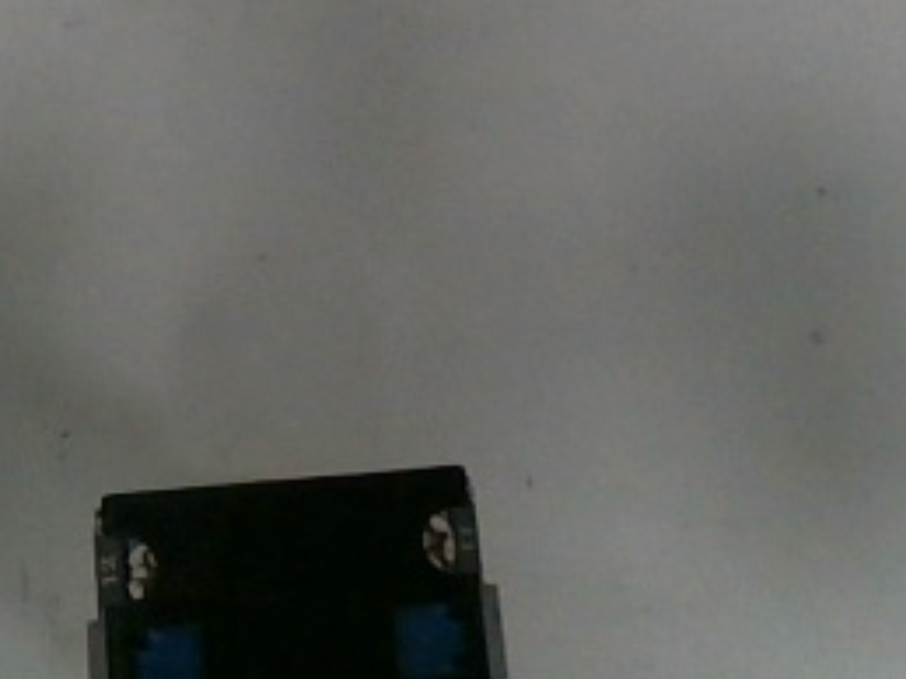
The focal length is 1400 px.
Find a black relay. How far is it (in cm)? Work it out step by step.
Position in the image: (302, 656)
Edge pixels: (92, 677), (500, 638)
Size in the image = sqrt((500 - 92)**2 + (677 - 638)**2) = 410 px
Physical size ~ 3.4 cm
Depth = focal length * physical size / size in the image = 1400 * 3.4 / 410 = 11.6 cm
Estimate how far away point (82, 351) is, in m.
0.20
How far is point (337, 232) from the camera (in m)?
0.20
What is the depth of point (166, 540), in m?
0.12
